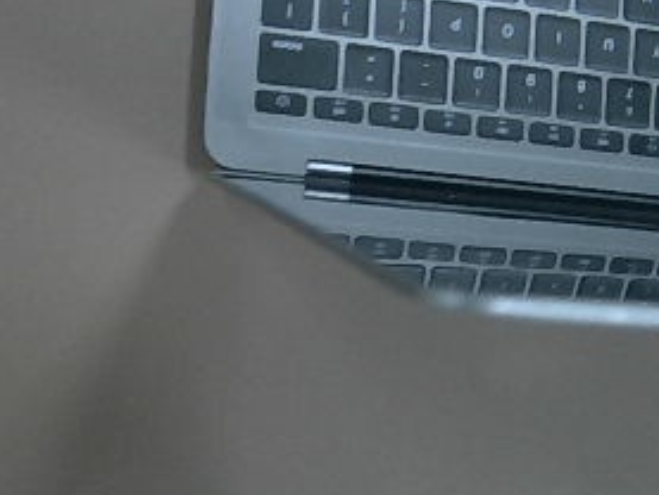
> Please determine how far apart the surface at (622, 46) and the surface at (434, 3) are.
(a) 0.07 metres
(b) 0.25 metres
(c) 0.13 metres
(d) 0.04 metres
a
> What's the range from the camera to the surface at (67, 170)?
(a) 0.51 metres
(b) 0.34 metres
b
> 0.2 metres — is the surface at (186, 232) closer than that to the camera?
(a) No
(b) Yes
a
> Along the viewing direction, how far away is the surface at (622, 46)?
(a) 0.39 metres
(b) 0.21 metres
a
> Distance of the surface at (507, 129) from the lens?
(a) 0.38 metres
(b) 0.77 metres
a
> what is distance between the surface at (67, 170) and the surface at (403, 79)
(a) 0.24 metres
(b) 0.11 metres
b
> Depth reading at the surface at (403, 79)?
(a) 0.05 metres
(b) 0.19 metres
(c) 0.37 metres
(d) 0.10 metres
c
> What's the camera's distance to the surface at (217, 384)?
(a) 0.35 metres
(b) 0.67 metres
a
